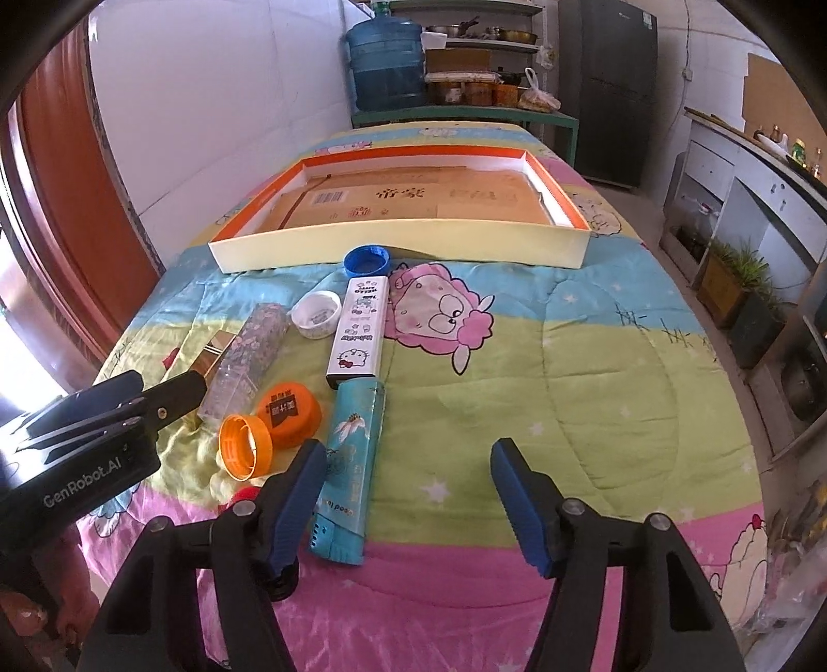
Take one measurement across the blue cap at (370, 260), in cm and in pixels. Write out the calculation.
Physical size ~ 3.2 cm
Opposite edges: (343, 262), (390, 259)
Size in the image = sqrt((390 - 343)**2 + (262 - 259)**2) = 47 px
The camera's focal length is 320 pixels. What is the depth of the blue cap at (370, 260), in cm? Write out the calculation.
Depth = focal length * physical size / size in the image = 320 * 3.2 / 47 = 21.8 cm
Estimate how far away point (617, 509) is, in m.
0.10
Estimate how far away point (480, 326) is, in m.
0.17
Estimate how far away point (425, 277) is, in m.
0.20
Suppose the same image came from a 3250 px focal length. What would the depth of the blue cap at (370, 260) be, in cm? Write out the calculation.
Depth = focal length * physical size / size in the image = 3250 * 3.2 / 47 = 221.3 cm
